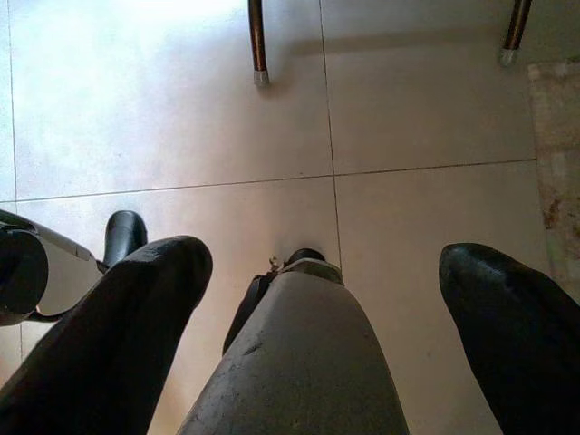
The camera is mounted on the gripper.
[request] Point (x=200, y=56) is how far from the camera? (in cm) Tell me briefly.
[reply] From where the picture was taken, point (x=200, y=56) is about 63.6 cm away.
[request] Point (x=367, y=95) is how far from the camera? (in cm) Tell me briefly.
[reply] From where the picture was taken, point (x=367, y=95) is about 61.8 cm away.
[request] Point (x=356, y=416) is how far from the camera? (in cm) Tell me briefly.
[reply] From where the picture was taken, point (x=356, y=416) is about 8.7 cm away.
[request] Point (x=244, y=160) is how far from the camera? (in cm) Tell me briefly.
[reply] From where the picture was taken, point (x=244, y=160) is about 63.2 cm away.
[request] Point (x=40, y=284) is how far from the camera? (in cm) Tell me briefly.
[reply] From where the picture was taken, point (x=40, y=284) is about 30.0 cm away.
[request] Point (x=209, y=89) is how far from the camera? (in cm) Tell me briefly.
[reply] From where the picture was taken, point (x=209, y=89) is about 63.6 cm away.
